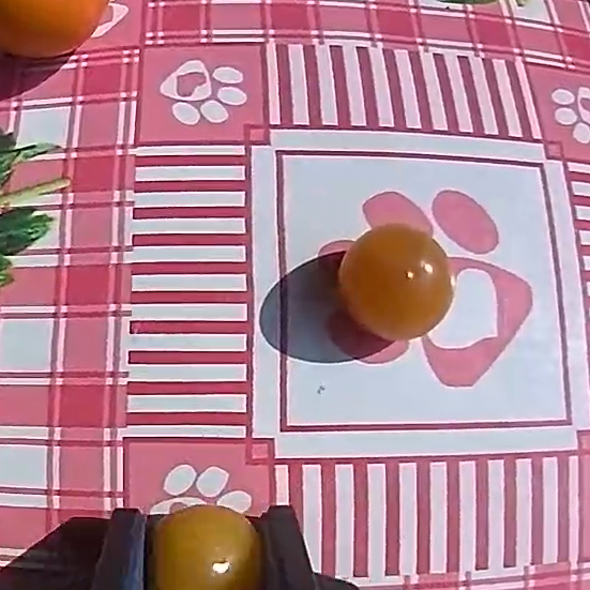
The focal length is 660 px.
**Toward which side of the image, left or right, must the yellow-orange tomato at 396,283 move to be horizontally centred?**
left

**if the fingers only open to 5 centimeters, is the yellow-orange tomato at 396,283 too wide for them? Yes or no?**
no

